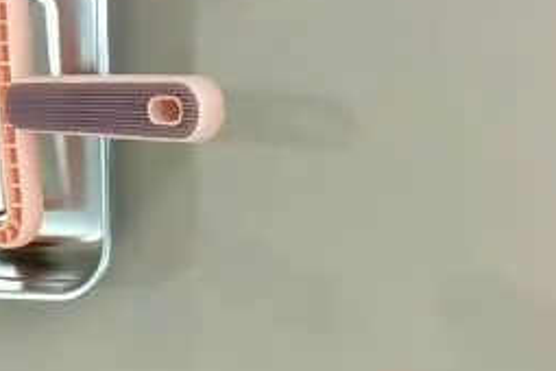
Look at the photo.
Prompt: Need depth of the pink roller handle at (99, 108) from the camera.
Response: roughly 11.8 in

Prompt: What width must the gripper clear to close on the pink roller handle at (99, 108)?
Response: roughly 0.9 in

